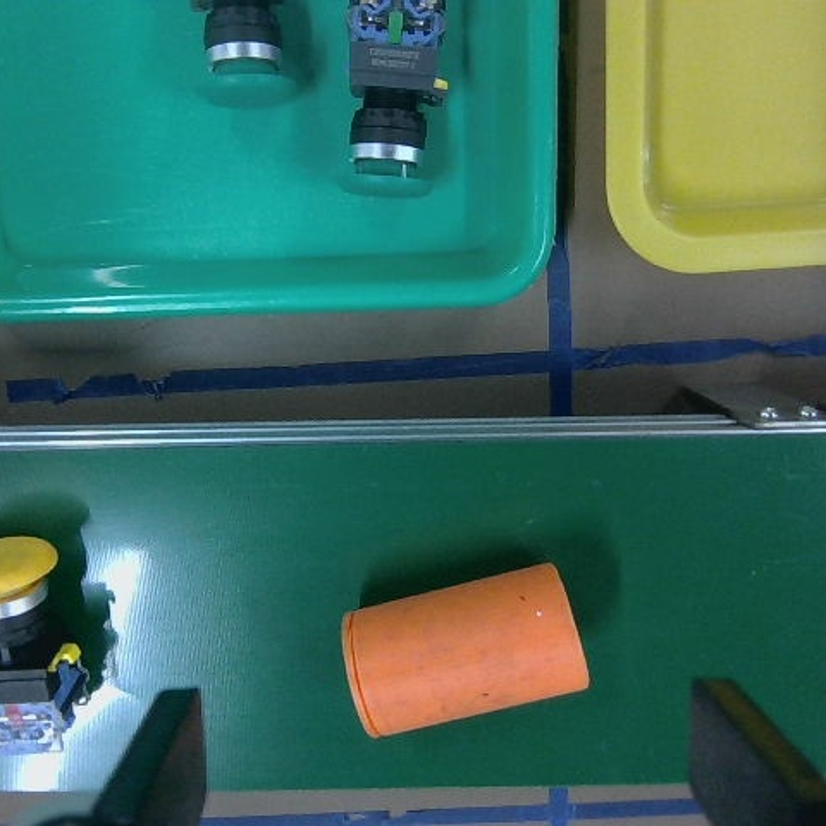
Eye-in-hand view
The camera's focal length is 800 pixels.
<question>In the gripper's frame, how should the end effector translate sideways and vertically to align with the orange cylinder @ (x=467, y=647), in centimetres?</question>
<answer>Move the gripper 1.8 cm right and 3.8 cm down.</answer>
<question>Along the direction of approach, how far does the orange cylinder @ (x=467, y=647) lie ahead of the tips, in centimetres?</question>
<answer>11.7 cm along the approach axis.</answer>
